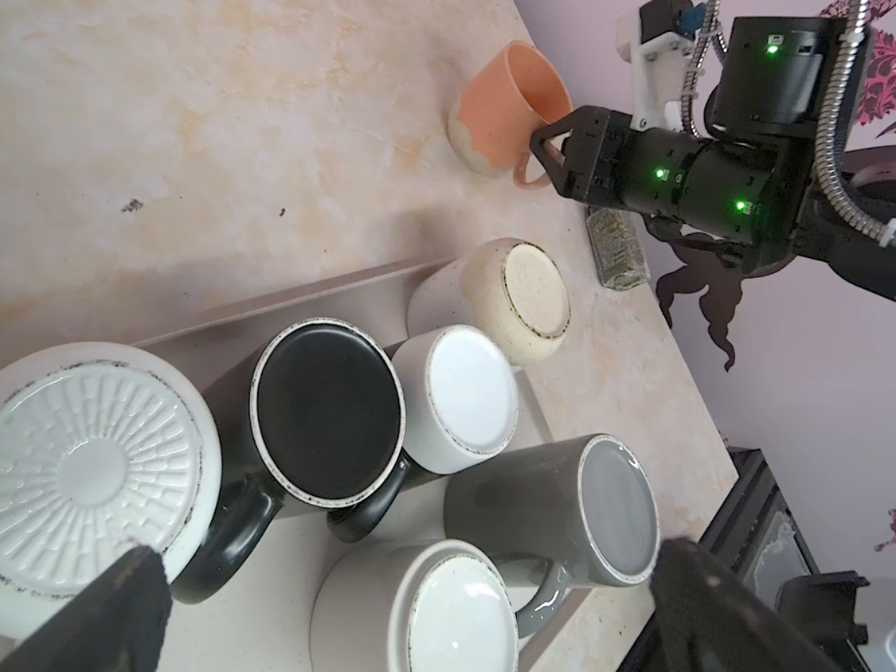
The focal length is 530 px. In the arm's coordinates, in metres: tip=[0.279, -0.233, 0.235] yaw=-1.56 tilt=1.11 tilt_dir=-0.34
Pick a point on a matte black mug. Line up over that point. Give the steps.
Matte black mug: at (307, 408)
Where the gripper would land: (132, 603)
Error right in the picture ~ 0.036 m
Error up in the picture ~ 0.069 m
Picture right, in the arm's axes = (cos(yaw), sin(yaw)) = (cos(-1.56), sin(-1.56)) = (0.011, -1.000)
Picture up, in the arm's axes = (-sin(yaw), cos(yaw)) = (1.000, 0.011)
Move = error right * picture right + error up * picture up = 0.036 * (0.011, -1.000) + 0.069 * (1.000, 0.011) = (0.069, -0.035) m
Target = tip + move = (0.279, -0.233) + (0.069, -0.035) = (0.348, -0.268) m
Distance to move = sqrt(0.069**2 + (-0.035)**2) = 0.077 m
Lined up to begin with (within 0.02 m)? 0.077 >= 0.02, so no
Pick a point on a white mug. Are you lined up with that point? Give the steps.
White mug: at (412, 623)
Where the gripper would land: (132, 603)
Error right in the picture ~ 0.105 m
Error up in the picture ~ -0.009 m
Picture right, in the arm's axes = (cos(yaw), sin(yaw)) = (cos(-1.56), sin(-1.56)) = (0.011, -1.000)
Picture up, in the arm's axes = (-sin(yaw), cos(yaw)) = (1.000, 0.011)
Move = error right * picture right + error up * picture up = 0.105 * (0.011, -1.000) + (-0.009) * (1.000, 0.011) = (-0.008, -0.105) m
Target = tip + move = (0.279, -0.233) + (-0.008, -0.105) = (0.271, -0.338) m
Distance to move = sqrt((-0.008)**2 + (-0.105)**2) = 0.105 m
Lined up (within 0.02 m)? 0.105 >= 0.02, so no
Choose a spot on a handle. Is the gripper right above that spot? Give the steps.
Handle: at (248, 507)
Where the gripper would land: (132, 603)
Error right in the picture ~ 0.019 m
Error up in the picture ~ 0.030 m
Picture right, in the arm's axes = (cos(yaw), sin(yaw)) = (cos(-1.56), sin(-1.56)) = (0.011, -1.000)
Picture up, in the arm's axes = (-sin(yaw), cos(yaw)) = (1.000, 0.011)
Move = error right * picture right + error up * picture up = 0.019 * (0.011, -1.000) + 0.030 * (1.000, 0.011) = (0.030, -0.019) m
Target = tip + move = (0.279, -0.233) + (0.030, -0.019) = (0.309, -0.252) m
Distance to move = sqrt(0.030**2 + (-0.019)**2) = 0.036 m
Lined up (within 0.02 m)? 0.036 >= 0.02, so no
